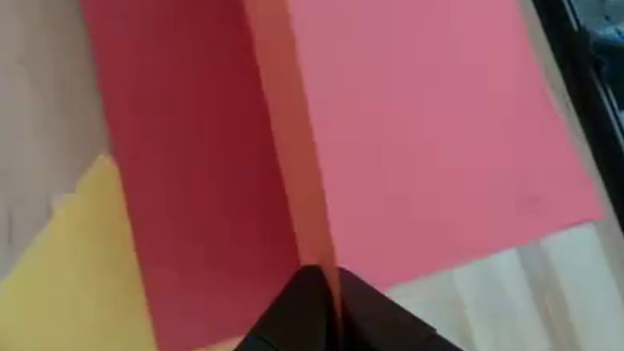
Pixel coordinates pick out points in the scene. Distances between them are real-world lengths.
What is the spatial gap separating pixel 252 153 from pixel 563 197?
0.225m

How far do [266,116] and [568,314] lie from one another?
212 mm

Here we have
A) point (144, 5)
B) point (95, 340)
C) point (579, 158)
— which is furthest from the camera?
point (579, 158)

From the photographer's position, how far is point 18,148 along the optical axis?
0.157m

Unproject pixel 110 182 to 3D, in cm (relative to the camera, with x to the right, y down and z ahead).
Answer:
(-6.8, 0.2, 17.1)

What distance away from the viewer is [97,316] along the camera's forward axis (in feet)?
0.503

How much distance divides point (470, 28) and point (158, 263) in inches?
10.39

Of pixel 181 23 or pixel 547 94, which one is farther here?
pixel 547 94

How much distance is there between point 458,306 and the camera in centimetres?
25.1

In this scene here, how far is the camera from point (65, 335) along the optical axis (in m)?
0.146

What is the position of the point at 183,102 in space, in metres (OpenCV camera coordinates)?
(-0.049, -0.028, 0.198)

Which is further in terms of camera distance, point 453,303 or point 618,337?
point 618,337

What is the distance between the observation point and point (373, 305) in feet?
0.273

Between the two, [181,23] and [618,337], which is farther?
[618,337]

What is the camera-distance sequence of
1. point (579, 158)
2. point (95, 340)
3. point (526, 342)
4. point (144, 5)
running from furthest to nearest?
point (579, 158) → point (526, 342) → point (144, 5) → point (95, 340)

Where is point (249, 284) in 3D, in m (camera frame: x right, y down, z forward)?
(-0.023, 0.040, 0.188)

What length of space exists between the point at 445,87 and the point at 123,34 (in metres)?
0.185

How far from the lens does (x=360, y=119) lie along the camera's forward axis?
255 millimetres

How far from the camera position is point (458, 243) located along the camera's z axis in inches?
10.42

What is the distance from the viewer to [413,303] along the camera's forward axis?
23.4cm

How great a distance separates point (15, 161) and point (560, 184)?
0.312 metres

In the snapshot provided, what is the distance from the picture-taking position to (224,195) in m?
0.195

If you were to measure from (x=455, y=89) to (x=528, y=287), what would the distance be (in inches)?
4.67
